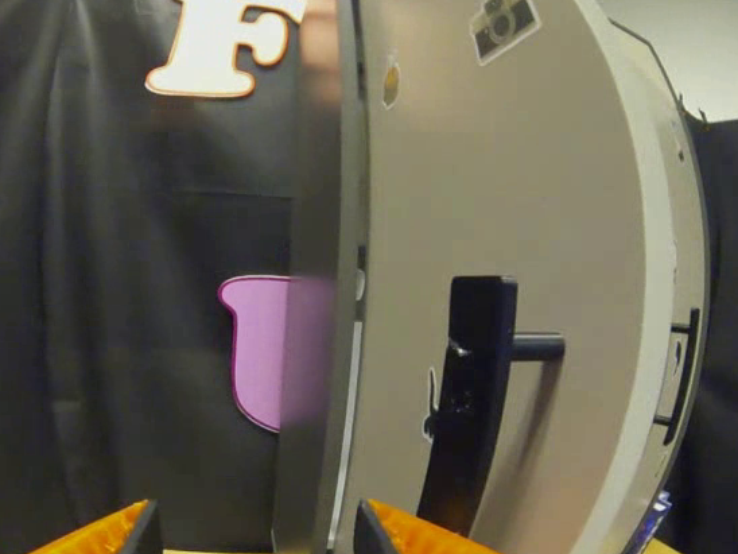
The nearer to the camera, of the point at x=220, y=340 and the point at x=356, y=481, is the point at x=356, y=481.
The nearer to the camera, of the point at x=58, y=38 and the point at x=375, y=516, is the point at x=375, y=516.
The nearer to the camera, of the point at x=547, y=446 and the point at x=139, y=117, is the point at x=547, y=446.
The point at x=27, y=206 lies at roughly 463 millimeters from the camera.
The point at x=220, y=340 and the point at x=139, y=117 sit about 453 millimeters from each other.
